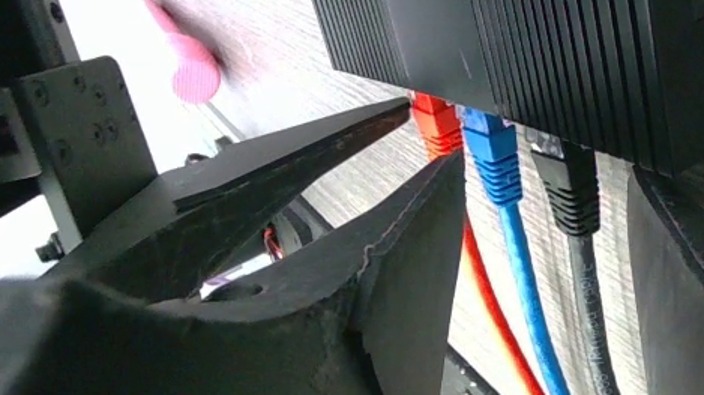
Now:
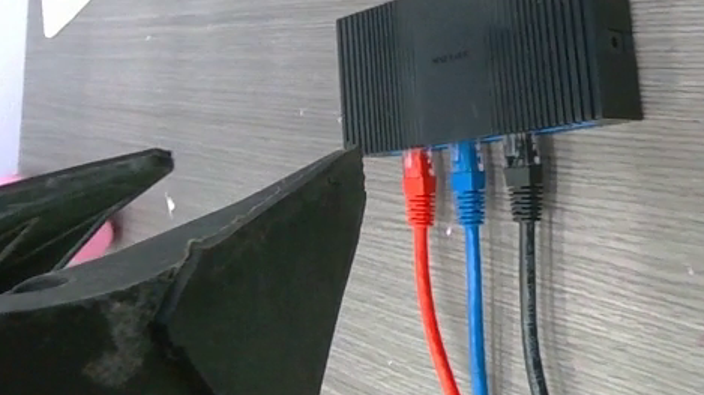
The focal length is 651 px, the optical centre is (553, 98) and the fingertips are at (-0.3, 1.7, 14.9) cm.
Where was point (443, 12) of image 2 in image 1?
out of view
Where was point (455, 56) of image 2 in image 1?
out of view
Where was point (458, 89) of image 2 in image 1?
[436, 19]
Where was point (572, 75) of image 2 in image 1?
[605, 58]
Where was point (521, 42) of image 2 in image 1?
out of view
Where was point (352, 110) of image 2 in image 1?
[321, 3]
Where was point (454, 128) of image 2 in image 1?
[445, 81]
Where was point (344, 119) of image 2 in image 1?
[317, 11]
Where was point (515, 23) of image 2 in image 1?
out of view
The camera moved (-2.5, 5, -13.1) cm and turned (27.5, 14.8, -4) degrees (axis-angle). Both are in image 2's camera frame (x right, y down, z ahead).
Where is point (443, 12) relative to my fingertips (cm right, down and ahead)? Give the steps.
In image 1: out of view, so can't triangulate
Estimated depth ≈ 26.4 cm
Right of the camera = (x - centre x) · depth / focal length = (443 - 553) · 26.4 / 651 = -4.5 cm
Down from the camera = (y - centre y) · depth / focal length = (12 - 98) · 26.4 / 651 = -3.5 cm
From the fingertips = (right, down, depth) - fingertips = (-4.5, -3.5, 26.4) - (-0.3, 1.7, 14.9) = (-4.2, -5.2, 11.5) cm
Would closing now pinch that exact spot? no
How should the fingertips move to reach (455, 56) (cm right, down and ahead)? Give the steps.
In image 1: out of view, so can't triangulate
Estimated depth ≈ 25.9 cm
Right of the camera = (x - centre x) · depth / focal length = (455 - 553) · 25.9 / 651 = -3.9 cm
Down from the camera = (y - centre y) · depth / focal length = (56 - 98) · 25.9 / 651 = -1.7 cm
From the fingertips = (right, down, depth) - fingertips = (-3.9, -1.7, 25.9) - (-0.3, 1.7, 14.9) = (-3.6, -3.4, 11.0) cm
Would closing now pinch that exact spot? no
